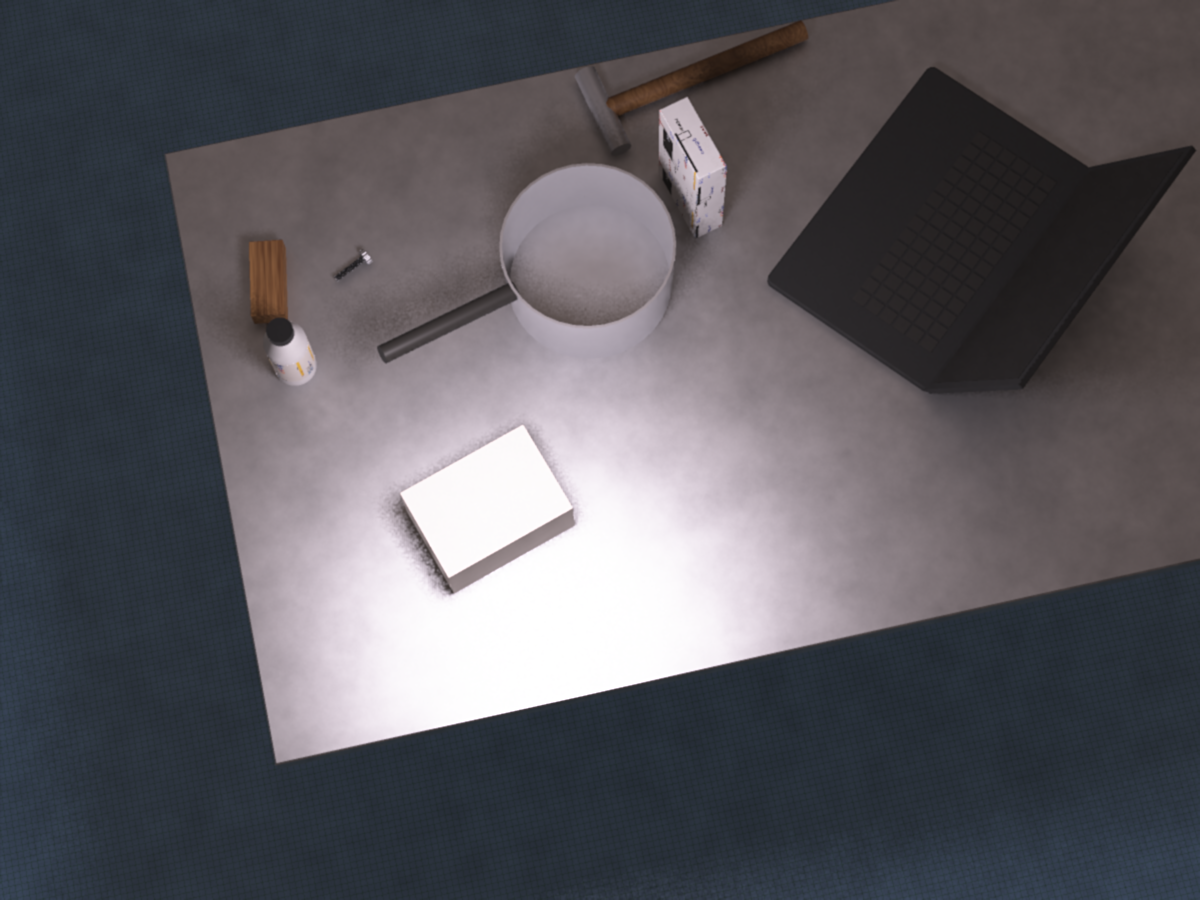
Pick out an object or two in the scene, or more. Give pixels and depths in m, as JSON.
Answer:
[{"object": "pot", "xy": [575, 265], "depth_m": 2.760}, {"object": "bottle", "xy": [289, 352], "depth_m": 2.635}]

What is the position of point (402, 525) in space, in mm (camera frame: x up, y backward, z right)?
(-86, -2679, -226)

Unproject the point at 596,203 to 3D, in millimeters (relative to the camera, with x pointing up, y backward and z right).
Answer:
(292, -2775, -4)

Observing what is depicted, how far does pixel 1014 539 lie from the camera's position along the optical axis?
266.1 cm

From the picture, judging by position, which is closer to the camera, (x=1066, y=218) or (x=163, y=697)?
(x=1066, y=218)

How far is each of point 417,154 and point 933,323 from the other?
64.7 cm

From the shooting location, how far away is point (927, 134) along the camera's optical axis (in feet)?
9.152

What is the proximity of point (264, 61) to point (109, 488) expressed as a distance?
73.3 centimetres

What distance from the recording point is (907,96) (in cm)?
280.4

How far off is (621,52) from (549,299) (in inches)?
42.39

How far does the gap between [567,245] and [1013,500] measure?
0.599 m

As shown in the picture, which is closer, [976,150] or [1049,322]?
[1049,322]

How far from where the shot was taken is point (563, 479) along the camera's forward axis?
2.691 m

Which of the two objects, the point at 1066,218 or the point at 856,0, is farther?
the point at 856,0

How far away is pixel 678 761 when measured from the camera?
340.1cm

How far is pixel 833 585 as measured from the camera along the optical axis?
265.0cm

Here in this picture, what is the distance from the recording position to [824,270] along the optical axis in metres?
2.744

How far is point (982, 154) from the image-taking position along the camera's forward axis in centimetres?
278.0
